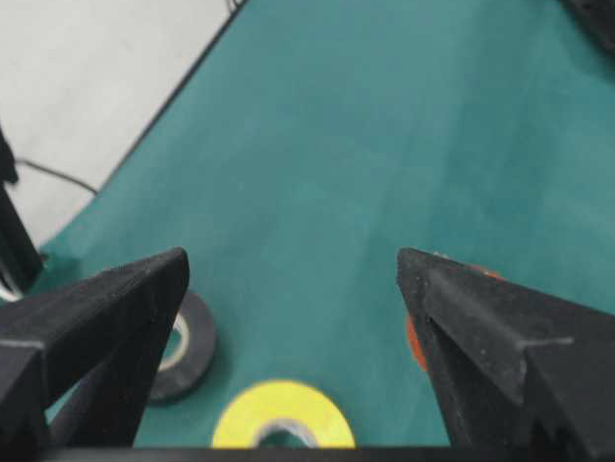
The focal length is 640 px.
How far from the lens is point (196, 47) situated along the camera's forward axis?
544 millimetres

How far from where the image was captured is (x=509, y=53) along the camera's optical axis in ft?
1.712

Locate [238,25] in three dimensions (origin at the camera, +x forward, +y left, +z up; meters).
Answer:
(0.497, 0.054, 0.160)

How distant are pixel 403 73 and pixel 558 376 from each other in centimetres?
43.9

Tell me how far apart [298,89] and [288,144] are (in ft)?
0.169

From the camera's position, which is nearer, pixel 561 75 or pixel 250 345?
pixel 250 345

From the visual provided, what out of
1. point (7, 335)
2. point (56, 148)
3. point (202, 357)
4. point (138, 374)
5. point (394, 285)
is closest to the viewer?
point (7, 335)

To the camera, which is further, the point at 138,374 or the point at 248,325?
the point at 248,325

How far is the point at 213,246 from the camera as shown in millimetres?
396

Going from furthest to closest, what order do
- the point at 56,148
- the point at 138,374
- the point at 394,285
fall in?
the point at 56,148 → the point at 394,285 → the point at 138,374

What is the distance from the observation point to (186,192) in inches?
16.28

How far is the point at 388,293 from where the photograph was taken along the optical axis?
39.5cm

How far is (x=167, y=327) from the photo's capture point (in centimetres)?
14.2

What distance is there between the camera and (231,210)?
410mm

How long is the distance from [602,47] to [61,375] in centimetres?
55.9

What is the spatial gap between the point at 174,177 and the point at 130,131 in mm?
95

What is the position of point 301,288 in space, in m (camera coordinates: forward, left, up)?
(0.389, 0.004, -0.035)

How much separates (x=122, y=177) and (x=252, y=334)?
0.138 metres

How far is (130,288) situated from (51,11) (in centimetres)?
51.1

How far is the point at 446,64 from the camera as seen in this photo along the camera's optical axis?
50.5 centimetres

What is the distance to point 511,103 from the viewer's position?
493 mm

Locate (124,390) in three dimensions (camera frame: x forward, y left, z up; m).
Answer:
(0.123, 0.035, -0.031)
